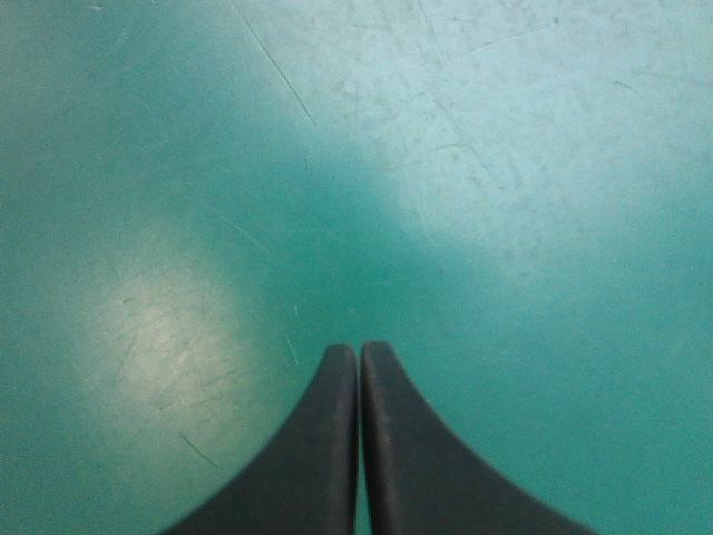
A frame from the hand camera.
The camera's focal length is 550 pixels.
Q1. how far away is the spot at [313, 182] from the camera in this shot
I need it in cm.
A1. Its depth is about 19.9 centimeters.

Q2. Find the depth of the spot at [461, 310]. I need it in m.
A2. Roughly 0.205 meters.

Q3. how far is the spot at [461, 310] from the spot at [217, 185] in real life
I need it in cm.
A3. Approximately 10.1 centimeters.

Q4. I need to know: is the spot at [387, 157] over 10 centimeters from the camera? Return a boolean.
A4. True

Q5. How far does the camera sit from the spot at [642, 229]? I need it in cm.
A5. The depth is 19.9 centimeters.

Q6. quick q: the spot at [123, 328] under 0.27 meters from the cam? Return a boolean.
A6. True

